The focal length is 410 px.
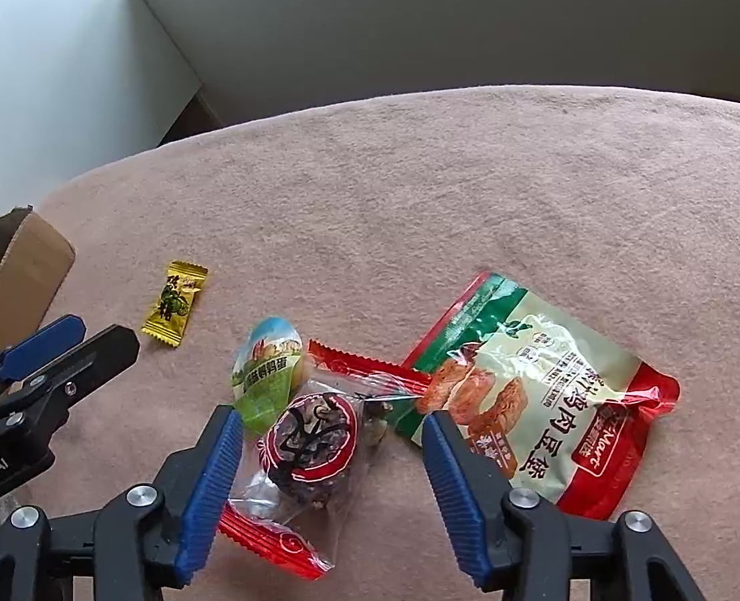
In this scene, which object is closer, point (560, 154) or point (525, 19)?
point (560, 154)

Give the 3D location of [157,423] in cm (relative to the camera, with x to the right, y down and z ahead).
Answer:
(-10.5, 6.2, 18.1)

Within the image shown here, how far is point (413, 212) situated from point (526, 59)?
56.6 cm

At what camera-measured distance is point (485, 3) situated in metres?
0.500

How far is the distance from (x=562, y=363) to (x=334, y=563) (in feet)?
0.356

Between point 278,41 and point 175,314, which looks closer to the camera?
point 175,314

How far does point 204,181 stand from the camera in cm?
27.6

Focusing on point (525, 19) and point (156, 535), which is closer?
point (156, 535)

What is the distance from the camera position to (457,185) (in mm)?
201

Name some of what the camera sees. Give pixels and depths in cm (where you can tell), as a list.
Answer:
- clear-and-red wrapped dark snack (308,448)
- green egg-shaped pack (266,374): 15.5 cm
- larger tofu snack bag (538,397): 12.8 cm

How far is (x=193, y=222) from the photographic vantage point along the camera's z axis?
254mm

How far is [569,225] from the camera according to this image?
0.170 m

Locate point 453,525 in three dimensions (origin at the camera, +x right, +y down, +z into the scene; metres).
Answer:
(0.020, 0.051, 0.083)

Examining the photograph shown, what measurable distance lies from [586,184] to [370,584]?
197 mm

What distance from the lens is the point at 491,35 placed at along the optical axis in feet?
1.796

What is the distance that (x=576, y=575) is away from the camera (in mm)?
65

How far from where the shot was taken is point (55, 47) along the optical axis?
403mm

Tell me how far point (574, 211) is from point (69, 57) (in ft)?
2.301
